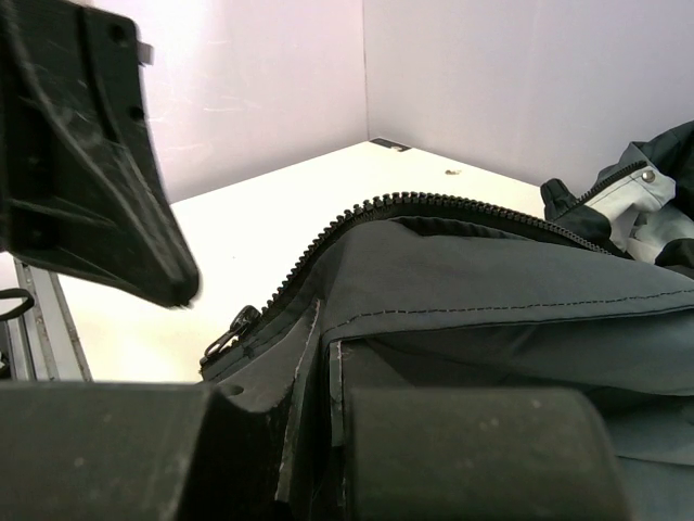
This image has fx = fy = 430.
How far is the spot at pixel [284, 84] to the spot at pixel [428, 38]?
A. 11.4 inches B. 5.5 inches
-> A.
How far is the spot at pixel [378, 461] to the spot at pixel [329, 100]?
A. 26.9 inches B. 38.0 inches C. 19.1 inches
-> B.
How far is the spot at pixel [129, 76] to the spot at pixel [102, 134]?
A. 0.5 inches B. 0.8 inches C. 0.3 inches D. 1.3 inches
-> D.
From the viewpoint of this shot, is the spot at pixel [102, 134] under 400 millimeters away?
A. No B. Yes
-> B.
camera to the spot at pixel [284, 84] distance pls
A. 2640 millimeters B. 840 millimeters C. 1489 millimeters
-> B.
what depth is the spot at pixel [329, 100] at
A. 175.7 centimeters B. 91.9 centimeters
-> B.
